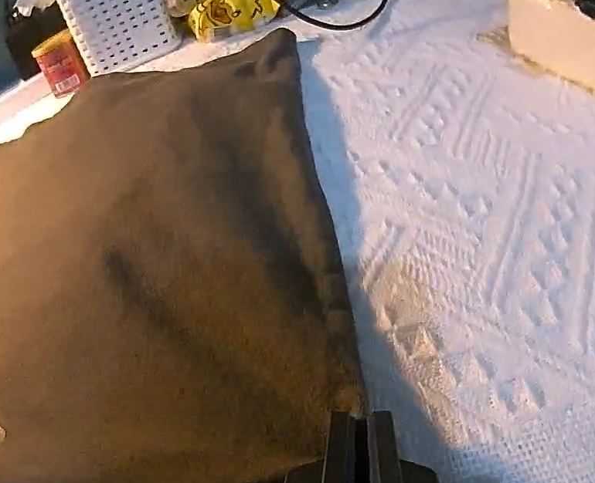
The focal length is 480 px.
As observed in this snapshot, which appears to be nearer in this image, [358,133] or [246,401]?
[246,401]

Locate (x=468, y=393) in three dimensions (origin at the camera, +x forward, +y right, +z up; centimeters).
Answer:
(12.6, 4.9, -4.3)

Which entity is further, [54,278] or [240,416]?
[54,278]

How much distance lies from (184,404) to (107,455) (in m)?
0.030

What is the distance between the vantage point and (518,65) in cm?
25.3

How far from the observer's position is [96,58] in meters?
0.420

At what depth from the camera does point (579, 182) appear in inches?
6.78

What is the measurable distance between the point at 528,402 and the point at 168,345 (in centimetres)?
11.4

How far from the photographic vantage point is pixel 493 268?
15.4 centimetres

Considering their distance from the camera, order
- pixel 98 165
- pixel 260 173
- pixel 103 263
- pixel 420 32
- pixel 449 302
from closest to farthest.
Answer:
pixel 449 302, pixel 103 263, pixel 260 173, pixel 98 165, pixel 420 32

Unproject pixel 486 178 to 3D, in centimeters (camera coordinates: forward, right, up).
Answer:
(18.8, 7.8, 2.8)

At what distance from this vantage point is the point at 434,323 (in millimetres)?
145

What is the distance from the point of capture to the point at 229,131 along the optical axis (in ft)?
0.795

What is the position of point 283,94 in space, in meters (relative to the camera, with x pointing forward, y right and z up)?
(0.262, -0.009, 0.083)

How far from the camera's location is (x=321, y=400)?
12.8 cm

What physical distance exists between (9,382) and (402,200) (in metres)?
0.174

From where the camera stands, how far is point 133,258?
0.185 meters

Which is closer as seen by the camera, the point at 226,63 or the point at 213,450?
the point at 213,450

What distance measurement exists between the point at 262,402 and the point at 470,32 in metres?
0.296

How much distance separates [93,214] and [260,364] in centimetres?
12.8

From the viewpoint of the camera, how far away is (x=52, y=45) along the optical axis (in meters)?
0.414

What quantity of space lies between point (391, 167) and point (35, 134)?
292 mm

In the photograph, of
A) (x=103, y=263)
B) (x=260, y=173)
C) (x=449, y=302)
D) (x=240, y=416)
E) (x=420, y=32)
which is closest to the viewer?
(x=240, y=416)
